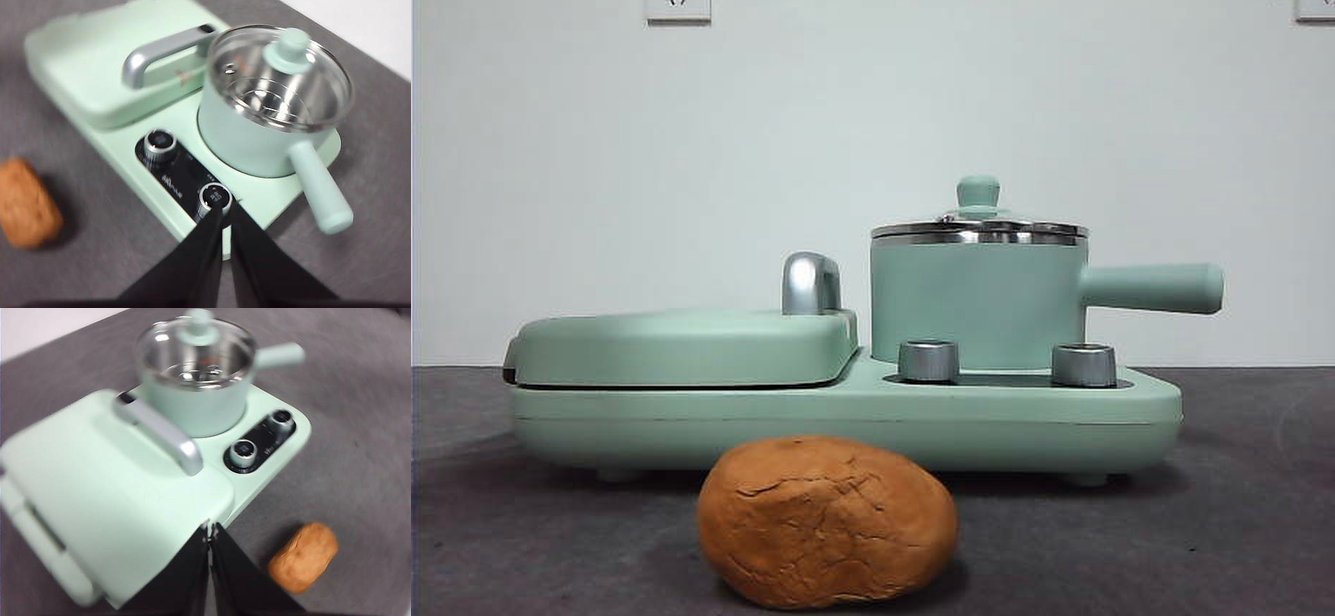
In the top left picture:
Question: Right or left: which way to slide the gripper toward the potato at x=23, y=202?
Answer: left

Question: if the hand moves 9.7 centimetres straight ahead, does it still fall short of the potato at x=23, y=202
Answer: yes

